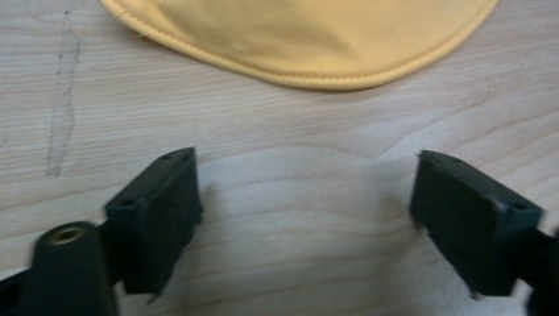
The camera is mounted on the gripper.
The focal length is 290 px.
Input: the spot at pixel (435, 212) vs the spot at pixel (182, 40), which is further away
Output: spot at pixel (182, 40)
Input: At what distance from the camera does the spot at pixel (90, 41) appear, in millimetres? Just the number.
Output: 138
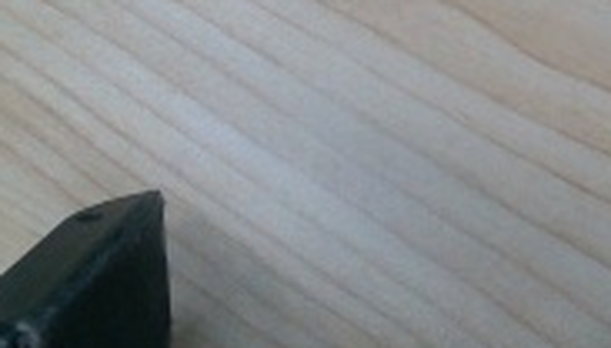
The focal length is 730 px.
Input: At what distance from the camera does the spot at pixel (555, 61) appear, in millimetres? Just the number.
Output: 153
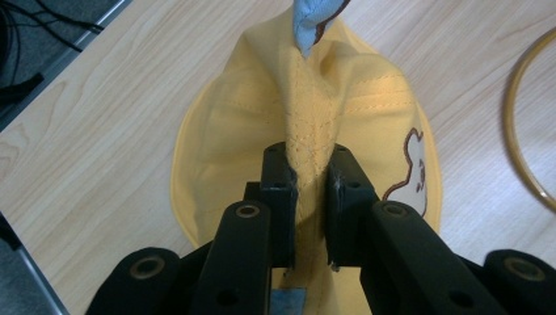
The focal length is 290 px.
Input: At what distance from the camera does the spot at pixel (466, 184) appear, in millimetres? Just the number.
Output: 200
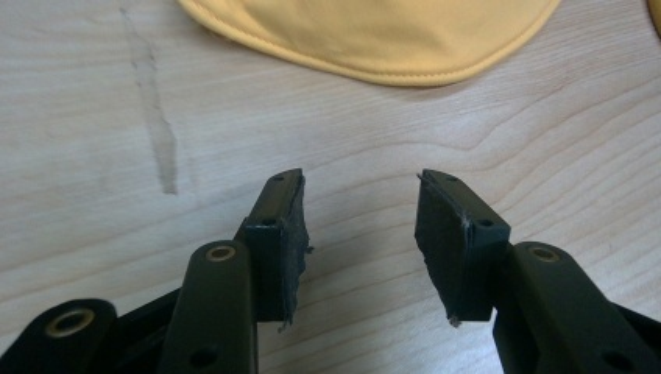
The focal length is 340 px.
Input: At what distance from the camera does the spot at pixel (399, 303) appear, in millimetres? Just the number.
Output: 123
